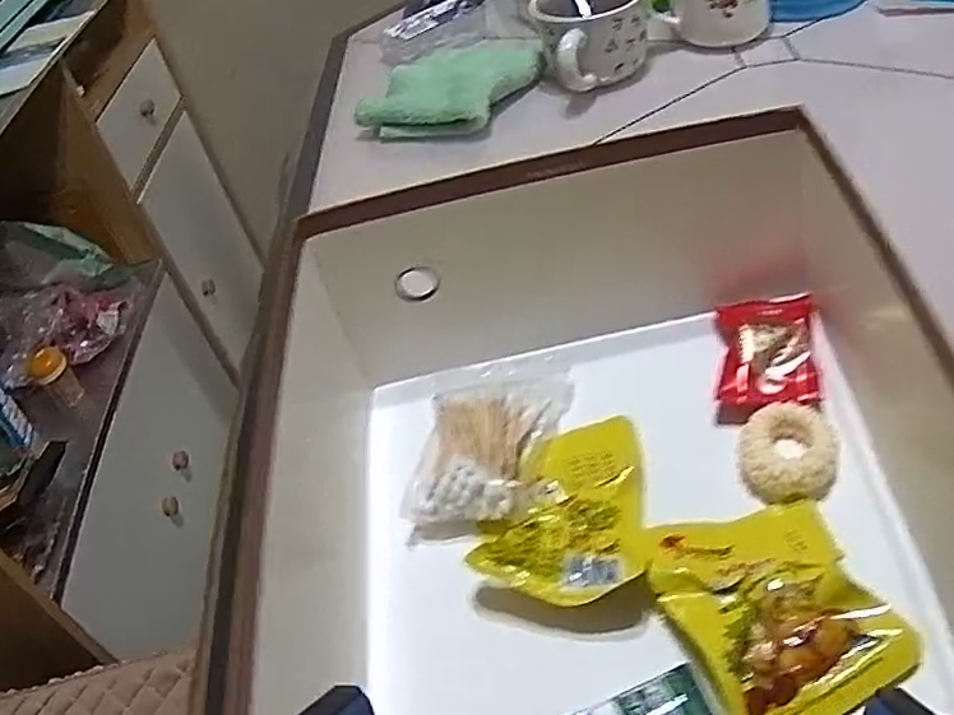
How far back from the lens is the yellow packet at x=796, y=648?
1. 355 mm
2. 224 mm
1
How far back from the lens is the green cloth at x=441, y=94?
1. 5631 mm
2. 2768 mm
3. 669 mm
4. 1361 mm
3
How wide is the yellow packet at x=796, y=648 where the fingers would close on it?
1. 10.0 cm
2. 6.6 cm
2
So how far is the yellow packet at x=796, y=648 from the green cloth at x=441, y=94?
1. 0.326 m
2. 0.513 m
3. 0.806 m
2
